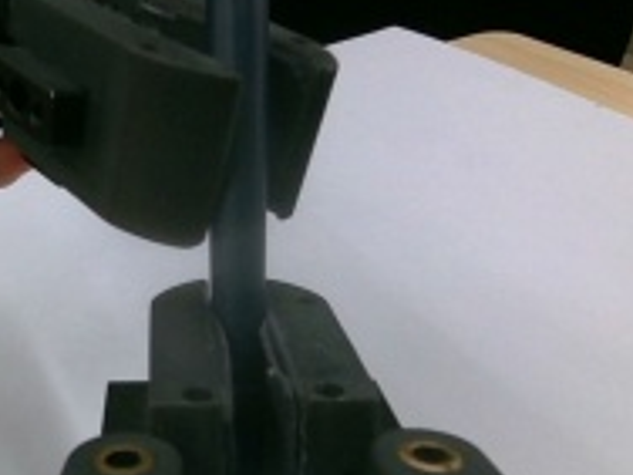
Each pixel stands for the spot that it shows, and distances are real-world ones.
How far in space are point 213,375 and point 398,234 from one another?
11.08 inches

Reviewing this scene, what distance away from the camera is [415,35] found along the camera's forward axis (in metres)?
0.58

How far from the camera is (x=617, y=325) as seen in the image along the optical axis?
11.92 inches

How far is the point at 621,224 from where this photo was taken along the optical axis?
361 millimetres

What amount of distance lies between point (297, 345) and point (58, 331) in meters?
0.23

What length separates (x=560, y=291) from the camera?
320 millimetres

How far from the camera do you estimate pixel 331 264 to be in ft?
1.10

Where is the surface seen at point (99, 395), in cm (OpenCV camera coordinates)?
(-8.1, 5.9, 26.2)

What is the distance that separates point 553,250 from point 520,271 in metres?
0.02

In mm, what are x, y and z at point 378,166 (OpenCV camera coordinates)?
(31, -37, 413)

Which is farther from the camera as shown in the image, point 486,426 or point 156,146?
point 486,426

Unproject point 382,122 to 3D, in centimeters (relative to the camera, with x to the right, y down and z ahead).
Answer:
(3.6, -6.7, 45.8)

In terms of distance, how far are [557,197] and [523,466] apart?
17.4 centimetres

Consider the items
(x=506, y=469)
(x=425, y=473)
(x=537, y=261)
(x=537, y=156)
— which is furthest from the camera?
(x=537, y=156)

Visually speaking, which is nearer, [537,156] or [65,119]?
[65,119]

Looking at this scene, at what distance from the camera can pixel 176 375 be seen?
0.08 meters

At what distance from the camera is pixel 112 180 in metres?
0.09

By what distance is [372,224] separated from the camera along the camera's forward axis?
0.36 meters

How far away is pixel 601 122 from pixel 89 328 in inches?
12.11

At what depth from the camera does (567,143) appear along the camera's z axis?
0.43 metres

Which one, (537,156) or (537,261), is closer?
(537,261)

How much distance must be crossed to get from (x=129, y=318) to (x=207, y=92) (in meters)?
0.23

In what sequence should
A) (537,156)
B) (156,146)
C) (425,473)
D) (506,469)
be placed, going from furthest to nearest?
(537,156) > (506,469) > (156,146) > (425,473)
